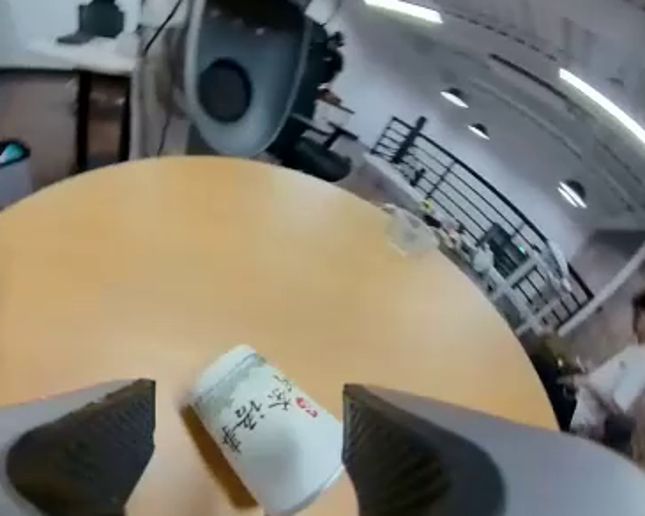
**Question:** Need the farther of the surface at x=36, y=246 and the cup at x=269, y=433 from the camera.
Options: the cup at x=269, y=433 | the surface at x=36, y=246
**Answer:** the surface at x=36, y=246

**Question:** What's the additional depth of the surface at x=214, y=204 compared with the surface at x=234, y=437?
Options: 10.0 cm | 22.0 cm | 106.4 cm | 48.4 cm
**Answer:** 22.0 cm

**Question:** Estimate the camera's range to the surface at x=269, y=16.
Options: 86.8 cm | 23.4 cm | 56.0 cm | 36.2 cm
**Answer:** 56.0 cm

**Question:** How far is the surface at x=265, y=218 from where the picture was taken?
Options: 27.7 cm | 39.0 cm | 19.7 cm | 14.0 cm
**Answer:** 39.0 cm

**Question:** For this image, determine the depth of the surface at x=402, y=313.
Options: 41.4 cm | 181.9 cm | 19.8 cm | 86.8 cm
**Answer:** 41.4 cm

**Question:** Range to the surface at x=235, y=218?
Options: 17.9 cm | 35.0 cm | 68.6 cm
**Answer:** 35.0 cm

